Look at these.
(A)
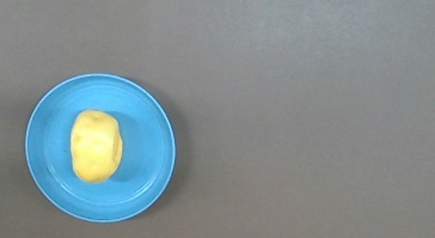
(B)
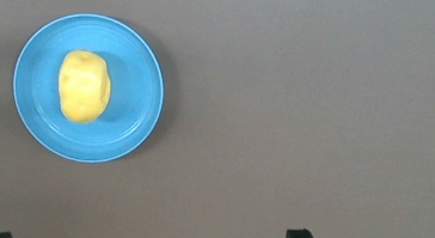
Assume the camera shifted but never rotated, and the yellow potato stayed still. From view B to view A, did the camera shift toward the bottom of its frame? no
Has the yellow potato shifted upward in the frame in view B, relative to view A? yes
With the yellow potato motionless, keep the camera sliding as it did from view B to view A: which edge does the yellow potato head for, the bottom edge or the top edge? the bottom edge
